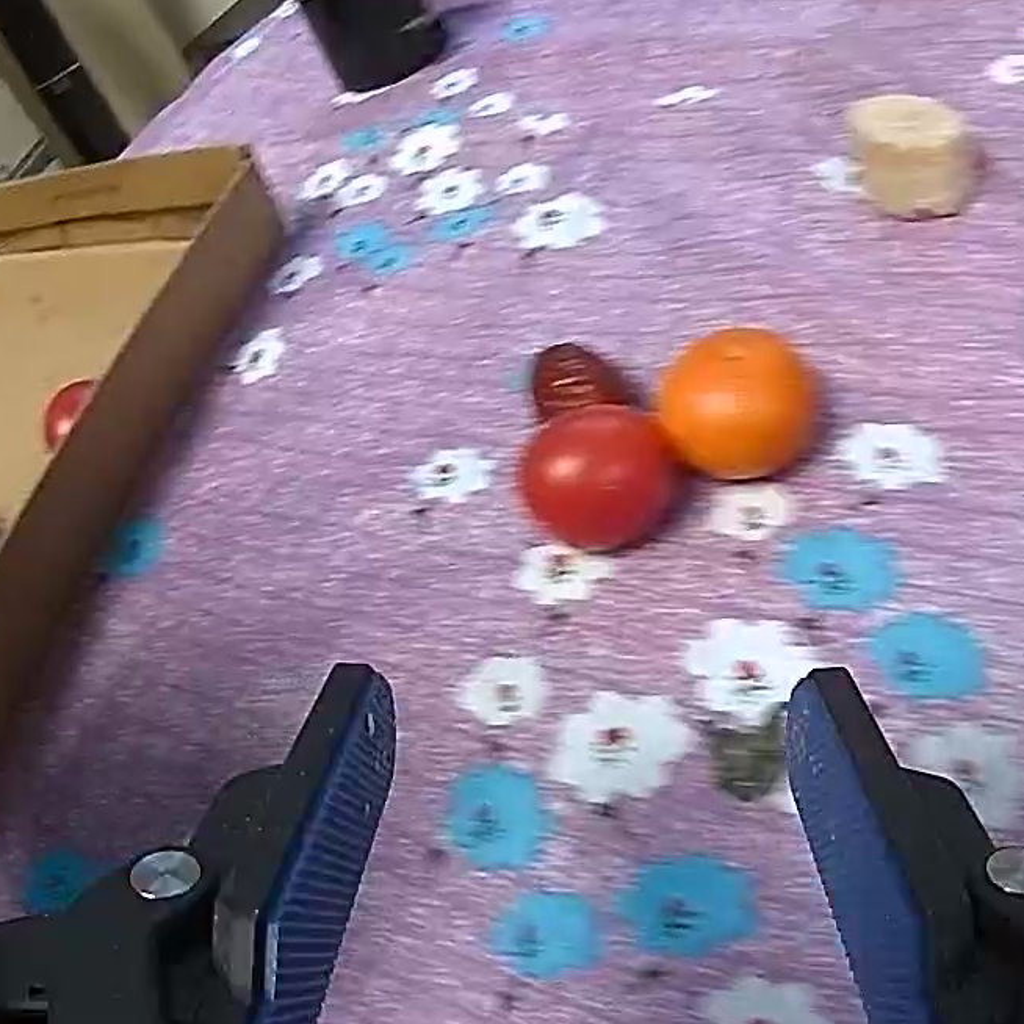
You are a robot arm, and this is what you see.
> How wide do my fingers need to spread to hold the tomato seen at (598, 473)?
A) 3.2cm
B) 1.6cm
A
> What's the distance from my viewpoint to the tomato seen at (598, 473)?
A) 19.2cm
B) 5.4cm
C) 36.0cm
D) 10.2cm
A
